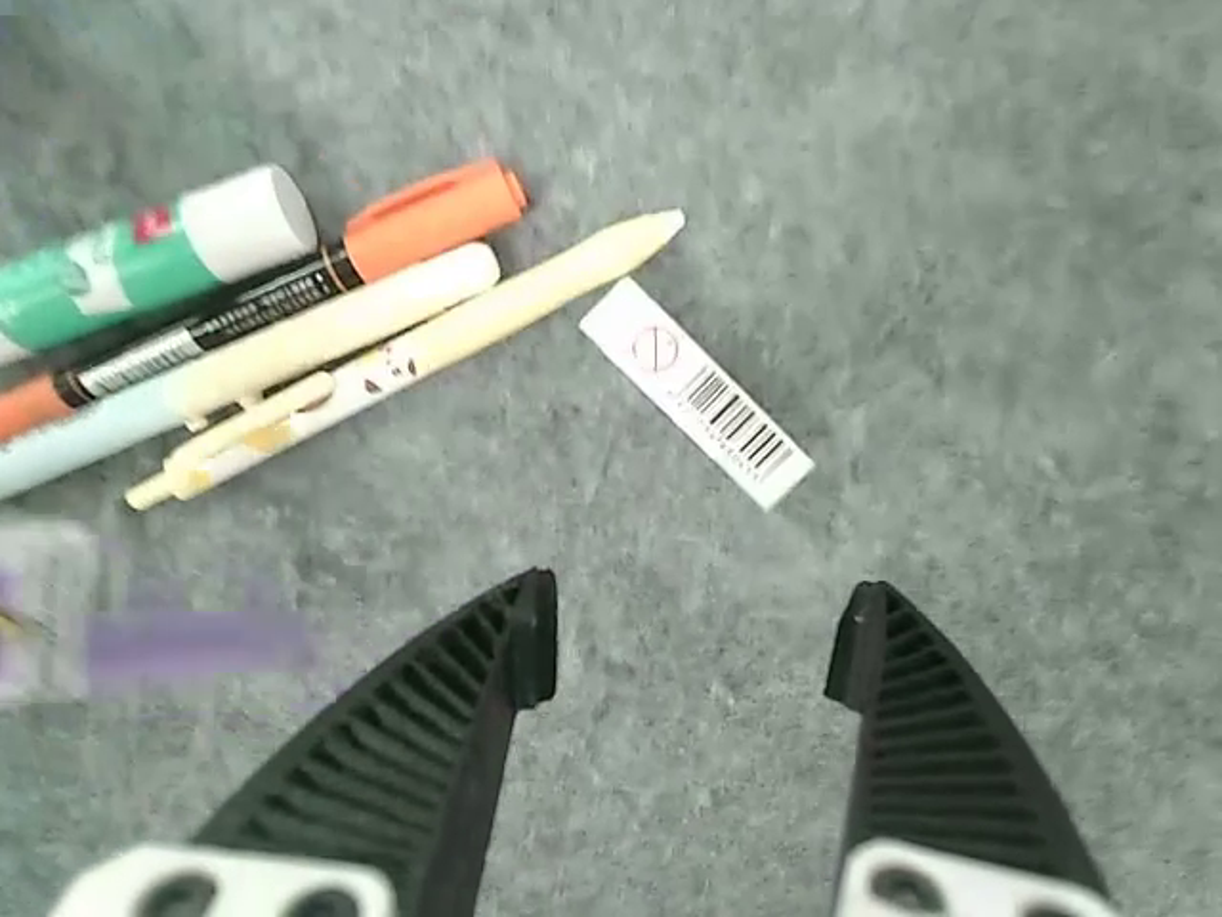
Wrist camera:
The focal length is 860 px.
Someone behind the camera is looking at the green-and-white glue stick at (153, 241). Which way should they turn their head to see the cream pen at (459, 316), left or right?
right
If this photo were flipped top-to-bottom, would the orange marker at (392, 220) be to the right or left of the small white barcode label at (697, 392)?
left
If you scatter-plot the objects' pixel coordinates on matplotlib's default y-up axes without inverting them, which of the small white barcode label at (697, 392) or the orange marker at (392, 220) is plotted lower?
the orange marker
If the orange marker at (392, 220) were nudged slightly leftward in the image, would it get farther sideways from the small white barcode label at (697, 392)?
yes
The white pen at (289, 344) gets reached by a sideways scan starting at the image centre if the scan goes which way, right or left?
left
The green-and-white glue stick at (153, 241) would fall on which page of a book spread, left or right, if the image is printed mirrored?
right
